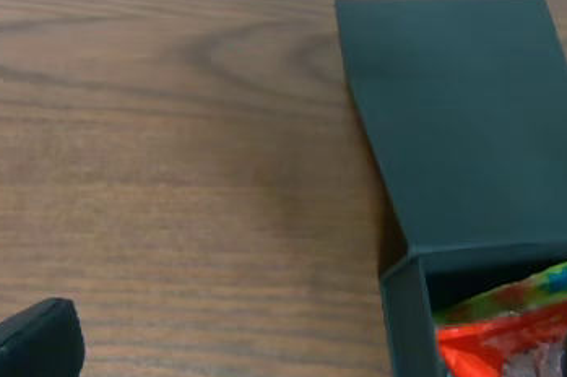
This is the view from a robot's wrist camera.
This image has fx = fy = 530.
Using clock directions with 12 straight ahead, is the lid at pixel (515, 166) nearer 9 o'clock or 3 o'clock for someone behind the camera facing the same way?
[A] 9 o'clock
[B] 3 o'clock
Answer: B
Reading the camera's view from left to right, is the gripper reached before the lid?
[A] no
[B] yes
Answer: B
